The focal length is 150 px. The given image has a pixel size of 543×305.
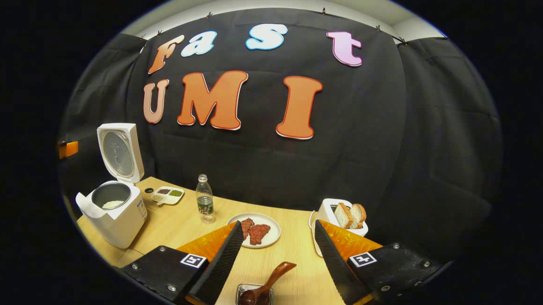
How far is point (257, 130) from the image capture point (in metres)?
0.632

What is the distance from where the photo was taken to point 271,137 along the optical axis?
635 mm

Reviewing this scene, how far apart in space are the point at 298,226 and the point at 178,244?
18.47 inches

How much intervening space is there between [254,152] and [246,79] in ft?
1.227

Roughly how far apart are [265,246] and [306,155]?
449 mm

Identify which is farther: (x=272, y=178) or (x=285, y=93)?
(x=272, y=178)

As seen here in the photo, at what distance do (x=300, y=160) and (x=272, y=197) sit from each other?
256 mm

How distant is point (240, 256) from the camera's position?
13.55 inches

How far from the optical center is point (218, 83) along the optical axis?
581mm

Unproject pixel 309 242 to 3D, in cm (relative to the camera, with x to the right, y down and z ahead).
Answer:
(13.2, 36.7, 43.1)

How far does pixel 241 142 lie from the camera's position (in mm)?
653

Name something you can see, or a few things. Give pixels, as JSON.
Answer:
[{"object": "desk", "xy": [295, 284]}, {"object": "holder", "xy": [265, 303]}]

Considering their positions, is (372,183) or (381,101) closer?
(381,101)

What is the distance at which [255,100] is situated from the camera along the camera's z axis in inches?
23.50

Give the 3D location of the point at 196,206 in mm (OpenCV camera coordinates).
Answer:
(-349, 277, 585)

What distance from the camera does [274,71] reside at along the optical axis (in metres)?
0.553

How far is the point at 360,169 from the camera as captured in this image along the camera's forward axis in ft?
2.039
